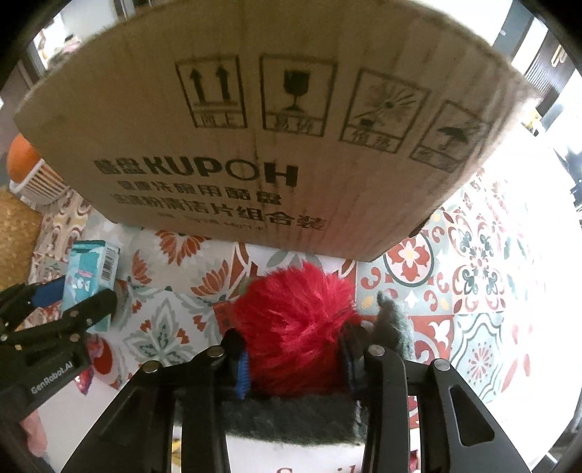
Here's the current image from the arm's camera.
1. Which is the more faraway one, the spot at column 238, row 359 or the spot at column 283, row 250?
the spot at column 283, row 250
2. What distance separates the spot at column 111, row 281 from the camera?
133 mm
3. What's the as-the-crow-flies distance from the spot at column 283, row 250 to the spot at column 451, row 373?
132 mm
4. How far back from the lens is the spot at column 145, row 135?
57 mm
